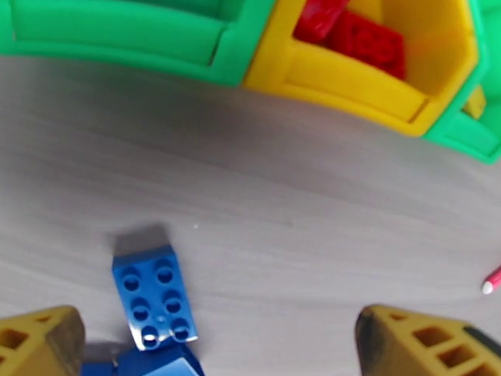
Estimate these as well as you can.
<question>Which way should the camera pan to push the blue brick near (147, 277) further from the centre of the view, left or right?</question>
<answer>right</answer>
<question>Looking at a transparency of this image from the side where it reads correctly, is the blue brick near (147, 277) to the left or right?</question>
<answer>left</answer>
